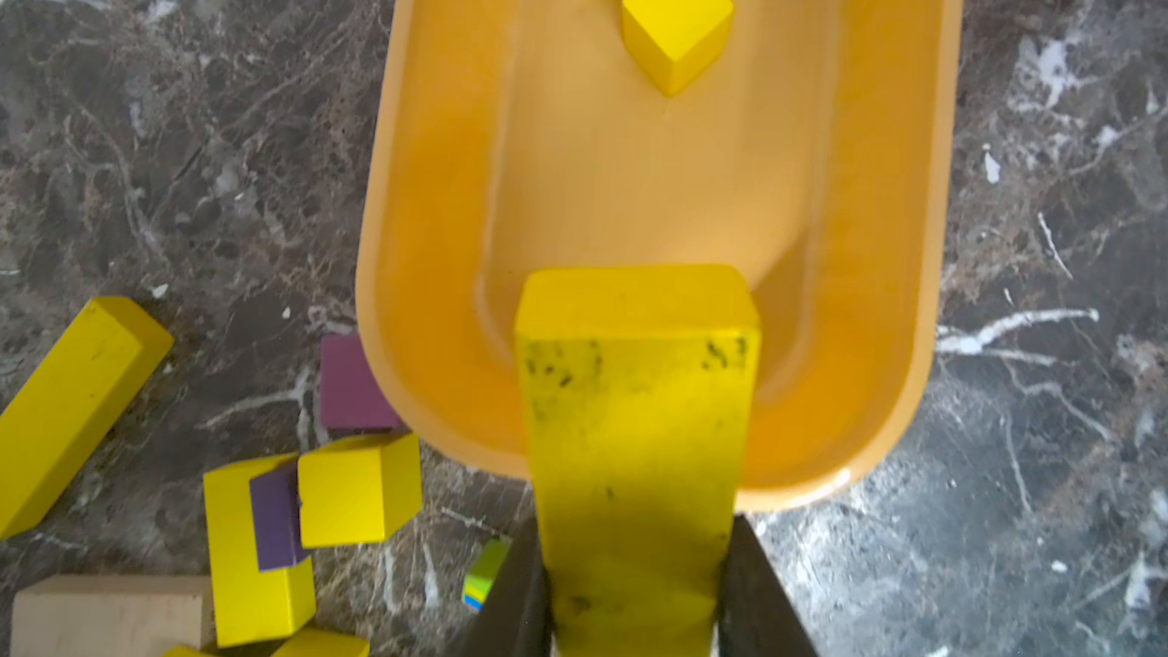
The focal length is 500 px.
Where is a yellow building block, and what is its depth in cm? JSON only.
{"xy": [635, 345], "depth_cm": 5.7}
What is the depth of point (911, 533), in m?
0.197
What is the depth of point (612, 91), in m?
0.209
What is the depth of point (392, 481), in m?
0.184
